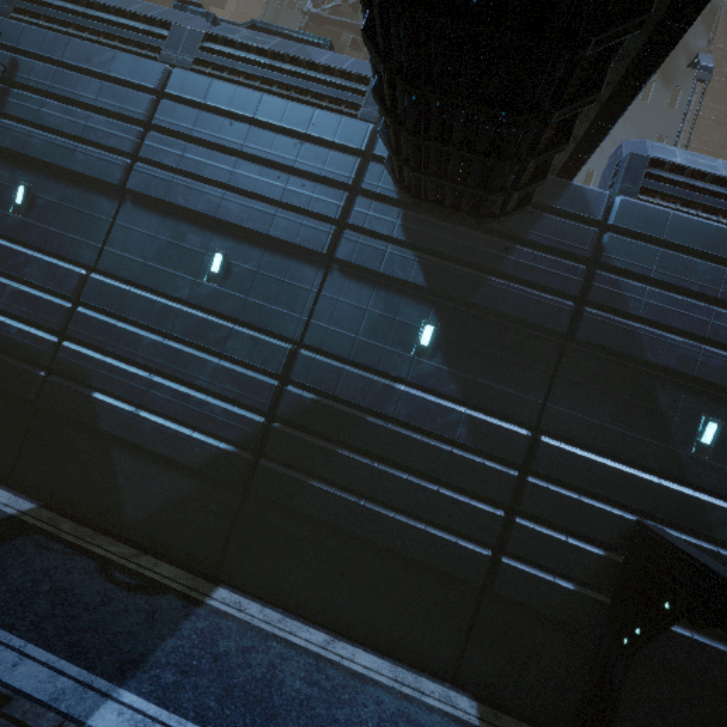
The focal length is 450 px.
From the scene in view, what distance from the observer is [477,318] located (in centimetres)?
1073

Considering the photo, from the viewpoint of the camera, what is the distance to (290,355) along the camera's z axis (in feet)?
36.6

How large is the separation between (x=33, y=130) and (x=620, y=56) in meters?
14.4

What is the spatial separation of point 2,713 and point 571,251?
12.8 meters

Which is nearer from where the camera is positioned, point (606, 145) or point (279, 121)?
point (279, 121)

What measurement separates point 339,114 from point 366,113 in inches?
28.7

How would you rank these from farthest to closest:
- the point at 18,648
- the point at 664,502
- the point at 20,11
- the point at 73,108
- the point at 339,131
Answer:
1. the point at 20,11
2. the point at 73,108
3. the point at 339,131
4. the point at 664,502
5. the point at 18,648

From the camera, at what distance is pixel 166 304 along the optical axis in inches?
455

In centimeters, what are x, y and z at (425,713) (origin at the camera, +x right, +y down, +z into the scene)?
(126, 692, 949)

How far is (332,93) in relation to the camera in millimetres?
11504

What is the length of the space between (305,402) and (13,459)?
790 cm

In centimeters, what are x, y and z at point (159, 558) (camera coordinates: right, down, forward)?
(-491, 467, 1147)

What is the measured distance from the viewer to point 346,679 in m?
9.65

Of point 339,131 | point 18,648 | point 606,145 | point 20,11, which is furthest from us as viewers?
point 606,145

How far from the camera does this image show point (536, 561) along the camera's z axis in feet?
33.5

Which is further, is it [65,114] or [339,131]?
[65,114]

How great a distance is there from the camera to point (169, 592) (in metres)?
10.4

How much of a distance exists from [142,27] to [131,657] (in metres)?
15.3

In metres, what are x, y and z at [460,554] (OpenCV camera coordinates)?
(2.21, 4.26, 10.44)

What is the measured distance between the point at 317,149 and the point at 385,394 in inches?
253

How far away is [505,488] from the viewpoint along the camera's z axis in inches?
407

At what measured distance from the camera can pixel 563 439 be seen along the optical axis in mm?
10613

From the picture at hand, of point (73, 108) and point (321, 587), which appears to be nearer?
point (321, 587)
